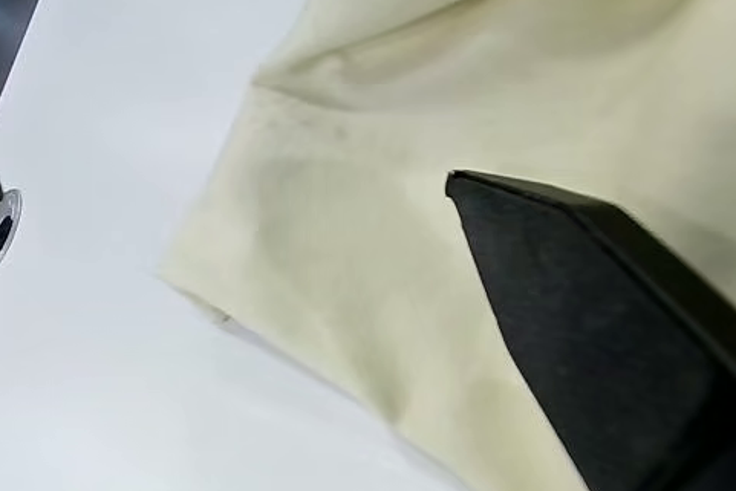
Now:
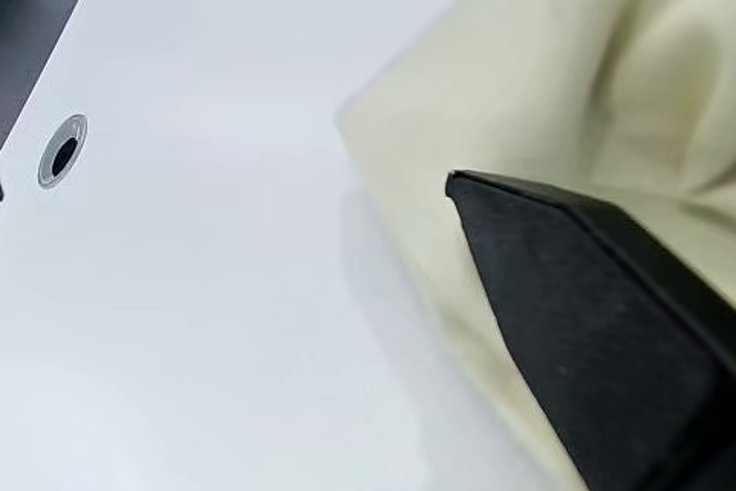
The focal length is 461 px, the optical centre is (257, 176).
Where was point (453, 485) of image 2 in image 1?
out of view
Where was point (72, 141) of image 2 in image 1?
[8, 220]
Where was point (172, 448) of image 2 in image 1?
out of view
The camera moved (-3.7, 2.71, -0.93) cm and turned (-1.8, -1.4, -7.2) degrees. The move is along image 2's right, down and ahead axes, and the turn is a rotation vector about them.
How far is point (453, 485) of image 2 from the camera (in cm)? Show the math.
Match in image 1: out of view, so can't triangulate
Estimated depth ≈ 11.0 cm
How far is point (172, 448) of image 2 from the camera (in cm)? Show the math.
Match in image 1: out of view, so can't triangulate
Estimated depth ≈ 17.6 cm
